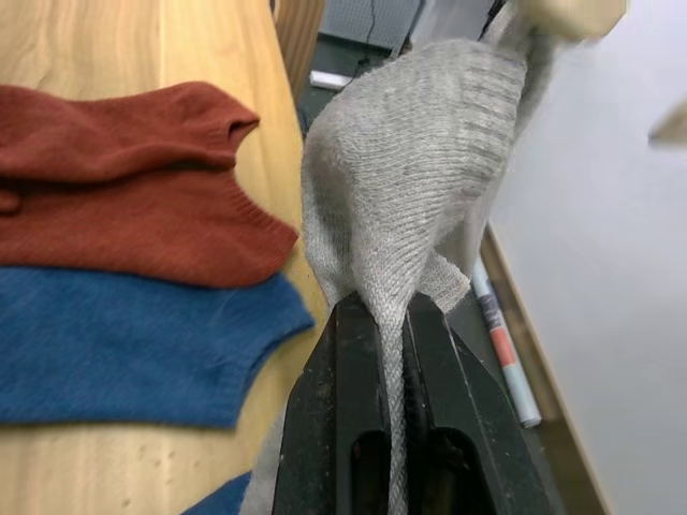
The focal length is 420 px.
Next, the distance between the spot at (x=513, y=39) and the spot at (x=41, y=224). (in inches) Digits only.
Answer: 9.0
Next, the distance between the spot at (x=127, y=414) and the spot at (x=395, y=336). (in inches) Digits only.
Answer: 6.3
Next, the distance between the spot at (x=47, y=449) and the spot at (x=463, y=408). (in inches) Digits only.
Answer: 7.6
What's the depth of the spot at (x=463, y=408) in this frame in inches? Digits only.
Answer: 2.4
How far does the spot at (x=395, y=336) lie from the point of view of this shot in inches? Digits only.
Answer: 2.9
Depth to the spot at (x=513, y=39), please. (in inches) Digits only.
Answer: 3.5
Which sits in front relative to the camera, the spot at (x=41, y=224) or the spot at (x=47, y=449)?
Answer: spot at (x=47, y=449)
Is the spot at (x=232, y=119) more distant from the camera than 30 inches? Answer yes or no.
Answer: No
